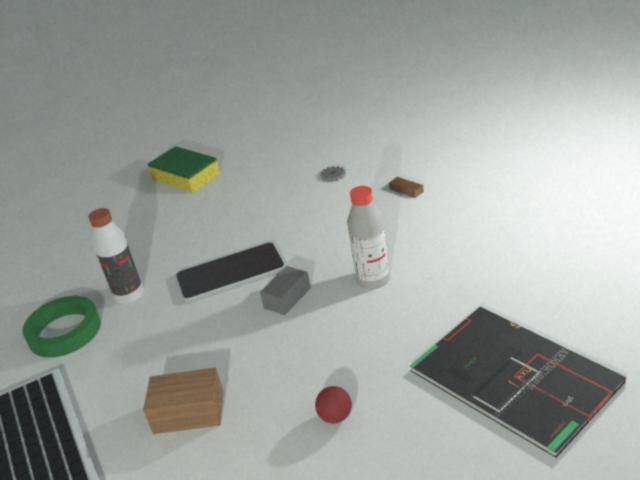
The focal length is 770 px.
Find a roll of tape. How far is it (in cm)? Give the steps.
Position in the image: (67, 339)
Edges: (27, 343), (96, 309)
Span in the image = √((96 − 27)² + (343 − 309)²) = 77 px
True span ≈ 10.2 cm
Depth = focal length × true span ÷ span in the image = 770 × 10.2 ÷ 77 = 102.0 cm
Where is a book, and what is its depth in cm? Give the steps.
Position in the image: (519, 379)
Edges: (449, 333), (592, 418)
Span in the image = √((592 − 449)² + (418 − 333)²) = 166 px
True span ≈ 20.2 cm
Depth = focal length × true span ÷ span in the image = 770 × 20.2 ÷ 166 = 93.7 cm
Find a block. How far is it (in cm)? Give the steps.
Position in the image: (285, 290)
Edges: (267, 308), (304, 271)
Span in the image = √((304 − 267)² + (308 − 271)²) = 52 px
True span ≈ 7.4 cm
Depth = focal length × true span ÷ span in the image = 770 × 7.4 ÷ 52 = 109.6 cm
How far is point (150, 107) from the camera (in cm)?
171.5
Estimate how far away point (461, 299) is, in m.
1.036
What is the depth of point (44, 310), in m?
1.115
